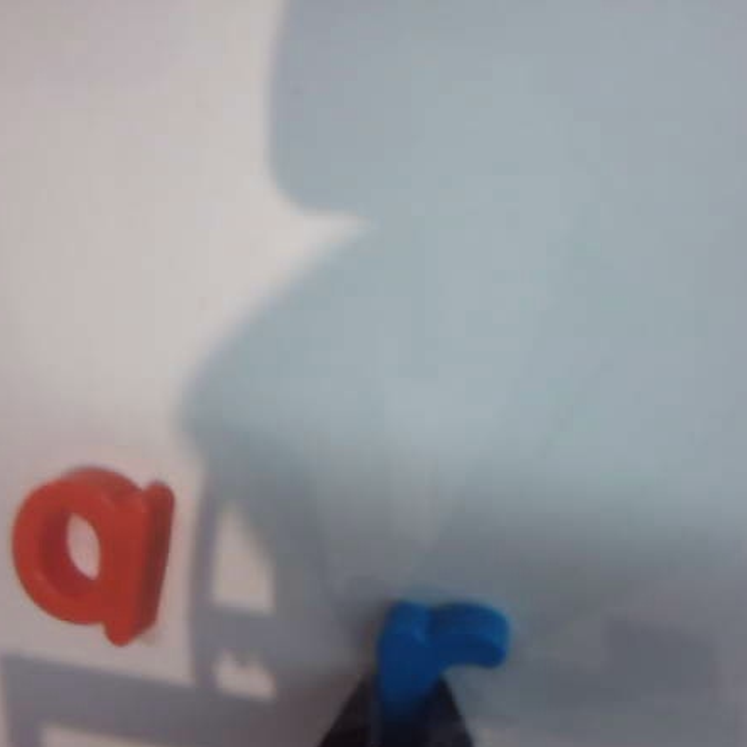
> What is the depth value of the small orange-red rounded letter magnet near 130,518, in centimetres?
About 10.6 cm from the camera.
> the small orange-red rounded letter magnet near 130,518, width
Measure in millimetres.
Looks like 22 mm.
